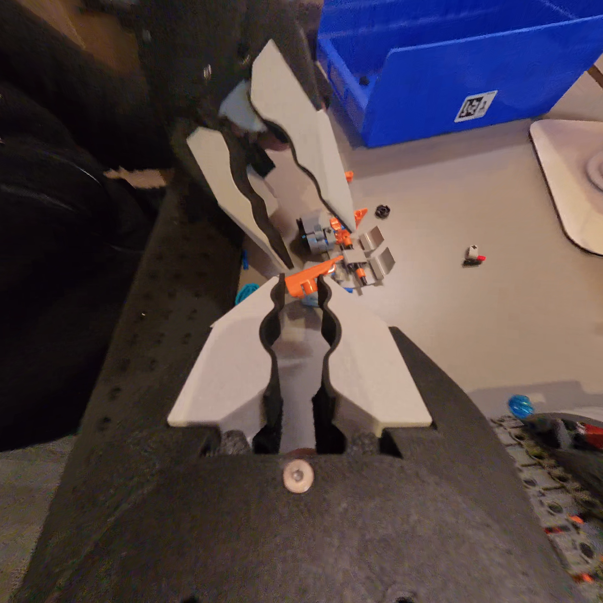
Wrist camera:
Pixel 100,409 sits 189 mm from the camera.
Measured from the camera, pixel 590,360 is 209 mm away.
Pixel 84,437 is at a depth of 181 mm.
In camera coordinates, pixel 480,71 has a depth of 277 mm.
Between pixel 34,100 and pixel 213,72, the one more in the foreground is pixel 213,72.
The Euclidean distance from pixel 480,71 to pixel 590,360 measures 311 mm.
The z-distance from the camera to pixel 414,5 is 366 mm.
